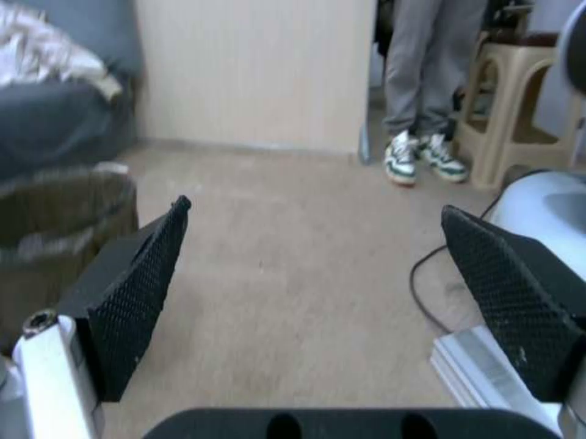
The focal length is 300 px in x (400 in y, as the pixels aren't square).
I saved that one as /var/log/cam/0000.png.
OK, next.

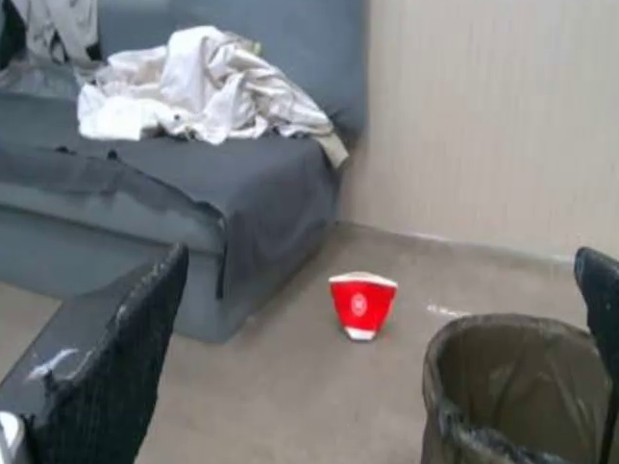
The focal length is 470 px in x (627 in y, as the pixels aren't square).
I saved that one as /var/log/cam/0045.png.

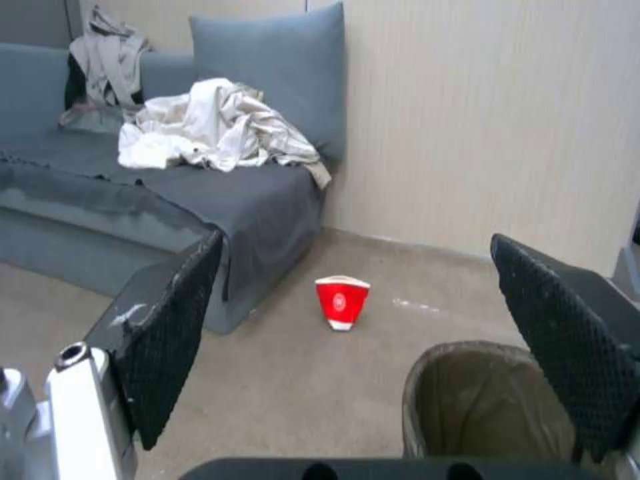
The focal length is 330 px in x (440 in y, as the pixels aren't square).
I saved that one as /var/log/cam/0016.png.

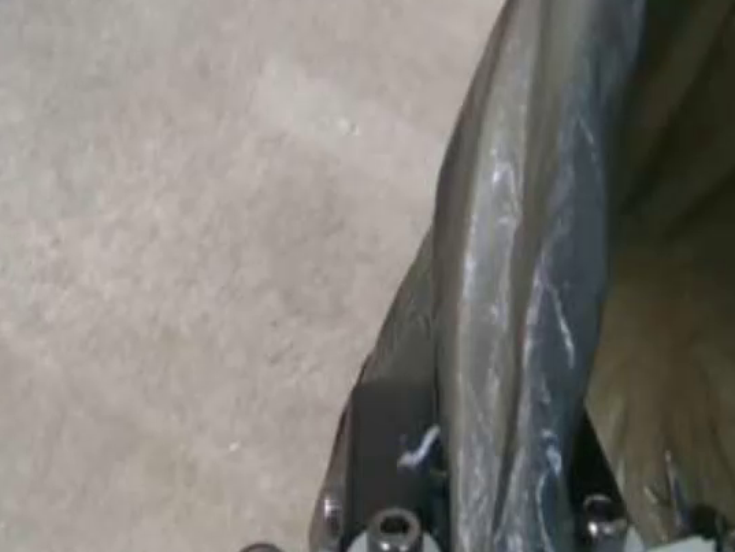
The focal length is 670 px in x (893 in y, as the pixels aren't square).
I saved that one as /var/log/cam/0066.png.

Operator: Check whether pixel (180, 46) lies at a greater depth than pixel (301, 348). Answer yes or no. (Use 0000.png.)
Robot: Yes
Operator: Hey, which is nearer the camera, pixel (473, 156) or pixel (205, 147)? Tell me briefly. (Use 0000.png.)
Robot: pixel (473, 156)
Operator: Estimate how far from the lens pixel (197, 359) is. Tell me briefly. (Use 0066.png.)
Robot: Looks like 36 cm.
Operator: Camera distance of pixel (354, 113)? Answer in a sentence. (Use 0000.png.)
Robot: It's roughly 142 cm from the lens.
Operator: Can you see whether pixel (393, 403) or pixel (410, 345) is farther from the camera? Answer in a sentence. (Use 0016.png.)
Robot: Pixel (410, 345) is further away.
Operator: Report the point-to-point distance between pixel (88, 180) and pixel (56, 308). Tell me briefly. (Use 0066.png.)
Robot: Estimated: 7 cm.
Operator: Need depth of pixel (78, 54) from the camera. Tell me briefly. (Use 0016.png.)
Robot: Depth: 149 cm.
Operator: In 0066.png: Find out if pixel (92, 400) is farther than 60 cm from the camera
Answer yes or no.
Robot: No
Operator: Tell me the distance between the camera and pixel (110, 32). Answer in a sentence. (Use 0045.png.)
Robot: It's about 162 cm away.
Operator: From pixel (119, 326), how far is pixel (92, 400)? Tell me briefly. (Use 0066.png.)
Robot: Around 3 cm, point to point.
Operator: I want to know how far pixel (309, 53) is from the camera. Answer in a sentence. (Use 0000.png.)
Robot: It's 135 cm away.
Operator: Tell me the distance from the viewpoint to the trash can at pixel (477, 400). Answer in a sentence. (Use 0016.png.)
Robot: The depth is 45 cm.
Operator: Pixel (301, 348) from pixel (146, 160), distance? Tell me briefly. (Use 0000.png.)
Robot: roughly 109 cm
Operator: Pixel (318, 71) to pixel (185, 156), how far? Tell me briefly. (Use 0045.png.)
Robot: Estimated: 50 cm.
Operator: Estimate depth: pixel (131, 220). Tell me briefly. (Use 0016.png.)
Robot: 83 cm.
